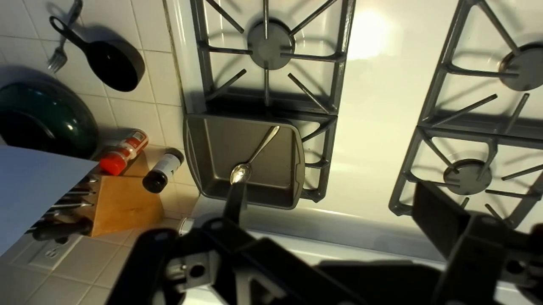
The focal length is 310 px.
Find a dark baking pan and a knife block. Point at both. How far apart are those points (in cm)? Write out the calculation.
Dark baking pan: at (223, 138), depth ≈ 64.7 cm
Knife block: at (127, 209), depth ≈ 69.1 cm
Difference in the image plane ≈ 26.9 cm
Depth difference = 69.1 - 64.7 = 4.4 cm
Total distance = sqrt(difference in the image plane^2 + depth difference^2) = sqrt(26.9^2 + 4.4^2) = 27.3 cm
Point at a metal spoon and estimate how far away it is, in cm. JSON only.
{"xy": [240, 175], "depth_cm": 68.7}
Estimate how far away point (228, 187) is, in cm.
71.8
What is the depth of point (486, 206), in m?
0.648
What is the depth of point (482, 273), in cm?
8.3
